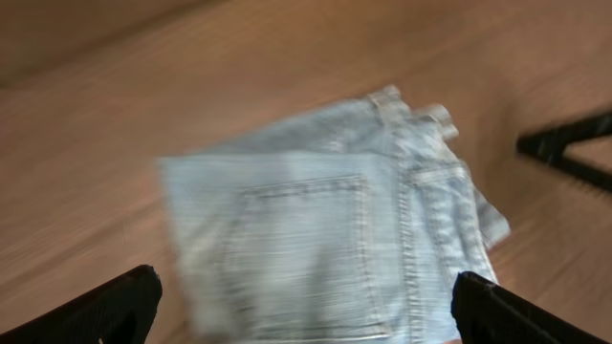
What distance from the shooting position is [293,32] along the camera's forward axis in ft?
1.11

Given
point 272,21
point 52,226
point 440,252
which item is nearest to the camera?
point 52,226

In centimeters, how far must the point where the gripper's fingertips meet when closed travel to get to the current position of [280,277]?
20.6

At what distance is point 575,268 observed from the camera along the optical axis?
345 millimetres

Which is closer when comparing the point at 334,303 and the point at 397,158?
the point at 334,303

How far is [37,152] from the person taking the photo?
273 mm

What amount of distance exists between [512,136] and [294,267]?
296 millimetres

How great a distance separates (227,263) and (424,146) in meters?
0.23

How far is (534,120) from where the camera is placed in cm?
37.4

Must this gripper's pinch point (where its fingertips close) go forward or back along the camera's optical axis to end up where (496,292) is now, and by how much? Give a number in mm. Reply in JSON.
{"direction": "back", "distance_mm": 19}

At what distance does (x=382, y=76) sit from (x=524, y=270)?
0.26 m

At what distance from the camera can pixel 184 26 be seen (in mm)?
318

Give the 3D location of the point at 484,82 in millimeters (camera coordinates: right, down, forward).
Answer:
(214, -109, 372)

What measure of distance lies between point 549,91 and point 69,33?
0.54m

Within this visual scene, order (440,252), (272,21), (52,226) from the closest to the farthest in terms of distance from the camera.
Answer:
(52,226), (440,252), (272,21)

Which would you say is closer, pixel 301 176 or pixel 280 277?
pixel 280 277

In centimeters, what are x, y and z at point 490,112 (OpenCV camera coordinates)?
(21.7, -7.2, 36.5)

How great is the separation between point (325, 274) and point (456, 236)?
0.459 feet

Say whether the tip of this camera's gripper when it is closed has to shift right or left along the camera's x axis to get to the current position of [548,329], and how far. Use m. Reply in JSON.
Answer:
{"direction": "right", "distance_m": 0.049}

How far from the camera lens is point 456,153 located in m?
0.35

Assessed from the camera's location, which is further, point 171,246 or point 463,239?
point 463,239

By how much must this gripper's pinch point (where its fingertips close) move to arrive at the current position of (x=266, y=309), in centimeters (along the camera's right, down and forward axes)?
(-3.6, 9.0, 18.7)

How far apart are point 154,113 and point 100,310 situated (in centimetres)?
26.4

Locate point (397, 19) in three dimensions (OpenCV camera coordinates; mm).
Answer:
(107, -182, 367)

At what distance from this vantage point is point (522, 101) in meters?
0.38

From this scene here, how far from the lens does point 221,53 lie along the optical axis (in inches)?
12.59

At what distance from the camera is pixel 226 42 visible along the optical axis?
0.32 m
